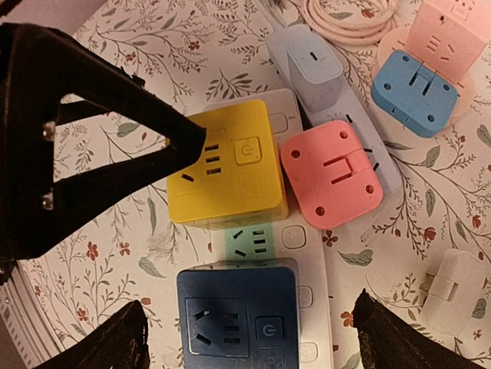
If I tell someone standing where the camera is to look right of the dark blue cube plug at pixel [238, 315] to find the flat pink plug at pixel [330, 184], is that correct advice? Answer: Yes.
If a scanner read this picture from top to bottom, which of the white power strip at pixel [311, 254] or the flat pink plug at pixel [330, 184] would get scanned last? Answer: The white power strip.
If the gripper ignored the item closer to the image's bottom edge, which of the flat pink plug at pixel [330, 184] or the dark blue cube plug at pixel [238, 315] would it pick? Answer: The flat pink plug.
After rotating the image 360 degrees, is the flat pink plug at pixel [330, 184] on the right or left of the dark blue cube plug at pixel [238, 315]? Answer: Right.
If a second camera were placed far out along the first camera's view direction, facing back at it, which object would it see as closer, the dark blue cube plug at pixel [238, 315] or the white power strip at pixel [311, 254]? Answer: The white power strip.
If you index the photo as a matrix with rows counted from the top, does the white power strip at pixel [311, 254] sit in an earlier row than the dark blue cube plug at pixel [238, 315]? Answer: Yes.
